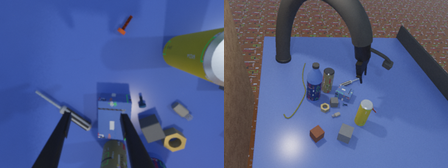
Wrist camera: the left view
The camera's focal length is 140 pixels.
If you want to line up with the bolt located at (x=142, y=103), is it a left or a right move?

Right.

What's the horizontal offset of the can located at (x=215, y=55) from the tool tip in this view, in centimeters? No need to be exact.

Something like 10 centimeters to the right.

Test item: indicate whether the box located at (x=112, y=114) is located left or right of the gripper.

Right.

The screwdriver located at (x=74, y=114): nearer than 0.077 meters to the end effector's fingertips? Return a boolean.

False

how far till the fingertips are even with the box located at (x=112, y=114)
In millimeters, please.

About 84 millimeters, forward only.

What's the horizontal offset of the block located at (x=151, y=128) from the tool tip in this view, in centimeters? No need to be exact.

Around 10 centimeters to the right.

